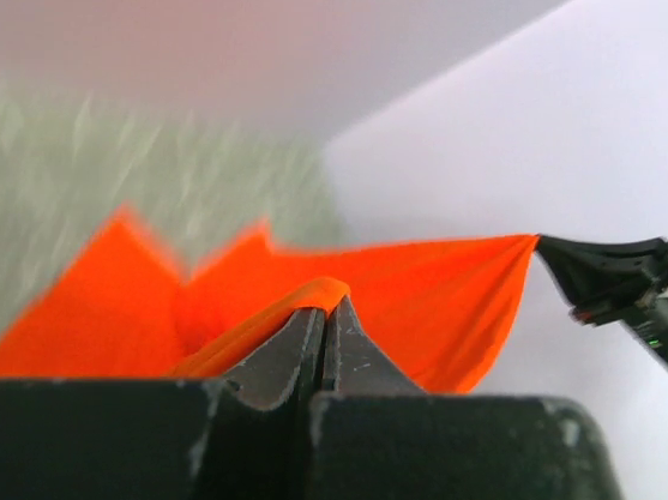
Tell me the distance between the camera and the surface at (602,404).
(1) 29.5 in (2) 46.6 in
(1)
Let me check the distance from the surface at (294,164) to the surface at (549,355).
(1) 22.7 in (2) 16.1 in
(1)
how far away is the surface at (294,164) from the camera in this shot
(1) 35.9 in (2) 25.0 in
(1)
For the surface at (549,355) and the surface at (82,222), whose distance to the camera is larger?
(1) the surface at (549,355) (2) the surface at (82,222)
(1)
Find out if the surface at (480,53) is farther than 14 in from the camera
(1) Yes (2) No
(1)
